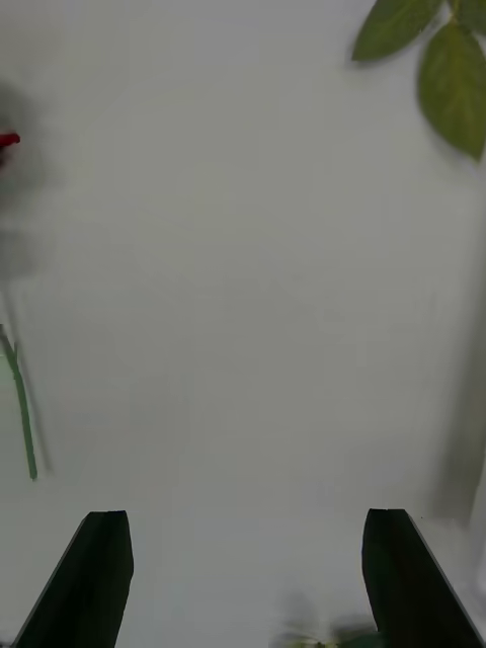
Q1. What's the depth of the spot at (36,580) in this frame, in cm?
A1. Looks like 39.3 cm.

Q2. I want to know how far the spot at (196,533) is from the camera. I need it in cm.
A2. 35.6 cm from the camera.

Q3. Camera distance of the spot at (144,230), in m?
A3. Estimated at 0.279 m.

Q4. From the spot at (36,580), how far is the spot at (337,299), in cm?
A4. 40.1 cm

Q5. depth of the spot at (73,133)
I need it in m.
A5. 0.263 m or so.

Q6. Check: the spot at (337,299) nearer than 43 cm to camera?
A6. Yes

